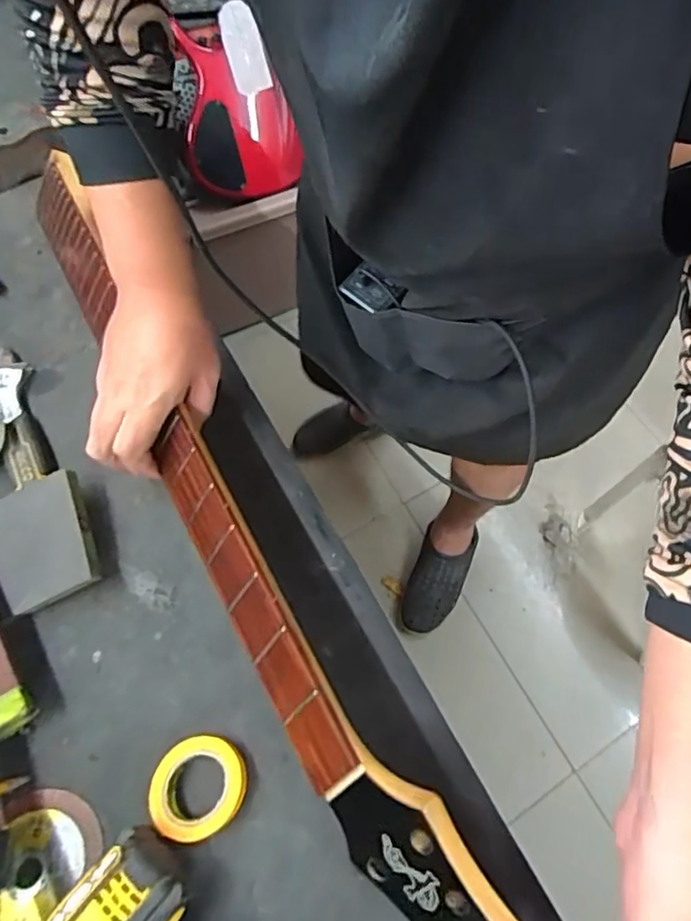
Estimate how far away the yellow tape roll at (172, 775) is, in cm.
40.2
